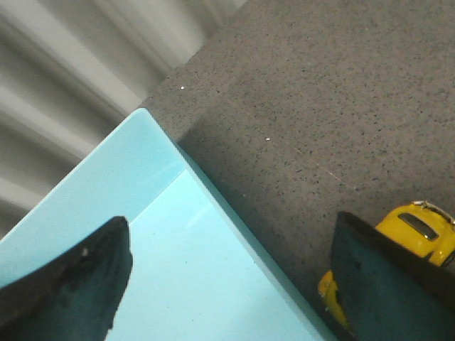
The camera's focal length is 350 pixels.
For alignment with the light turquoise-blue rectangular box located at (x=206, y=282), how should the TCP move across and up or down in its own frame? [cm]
Left by 2 centimetres, then down by 15 centimetres.
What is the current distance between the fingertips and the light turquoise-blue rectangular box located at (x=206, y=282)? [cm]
22 centimetres.
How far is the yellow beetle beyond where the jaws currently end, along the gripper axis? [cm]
10 centimetres.
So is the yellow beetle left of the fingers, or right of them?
Right.
